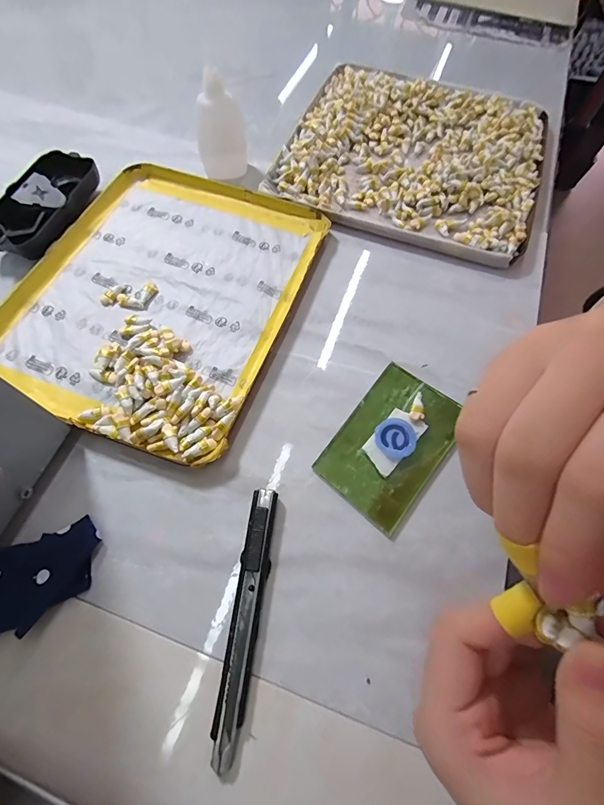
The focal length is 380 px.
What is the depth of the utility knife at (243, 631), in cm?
21.3
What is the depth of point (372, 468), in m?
0.253
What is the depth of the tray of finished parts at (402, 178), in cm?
37.2
